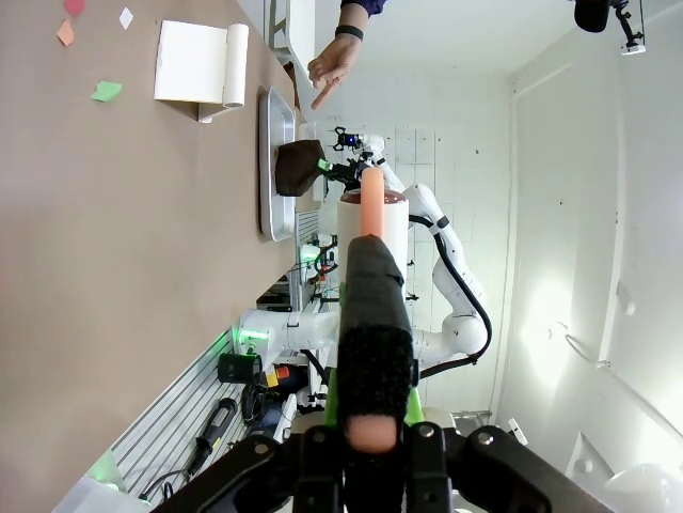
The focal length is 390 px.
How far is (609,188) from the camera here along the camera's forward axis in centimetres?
213.7

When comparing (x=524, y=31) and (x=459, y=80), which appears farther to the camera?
(x=459, y=80)

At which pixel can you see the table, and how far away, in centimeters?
[127,267], 34.6 centimeters

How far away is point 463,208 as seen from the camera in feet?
13.994

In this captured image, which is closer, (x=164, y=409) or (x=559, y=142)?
(x=164, y=409)

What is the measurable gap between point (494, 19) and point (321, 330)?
2.969 meters

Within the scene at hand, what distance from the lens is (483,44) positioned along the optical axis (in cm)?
310.7

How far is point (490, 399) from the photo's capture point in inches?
173.63

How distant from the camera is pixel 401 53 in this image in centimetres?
370.0

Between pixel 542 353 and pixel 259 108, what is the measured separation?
3377 mm

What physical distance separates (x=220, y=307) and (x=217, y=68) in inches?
14.67

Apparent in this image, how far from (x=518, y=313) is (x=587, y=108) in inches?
91.88

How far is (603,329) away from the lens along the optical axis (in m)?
2.193

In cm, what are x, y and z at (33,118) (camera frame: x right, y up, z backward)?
(-22.1, 10.3, -20.1)

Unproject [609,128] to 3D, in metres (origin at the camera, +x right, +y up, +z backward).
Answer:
(1.800, 0.895, -2.057)

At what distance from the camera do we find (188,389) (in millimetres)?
765

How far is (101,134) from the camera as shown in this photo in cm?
29.0

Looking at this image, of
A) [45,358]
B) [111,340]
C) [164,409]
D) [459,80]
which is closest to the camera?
[45,358]
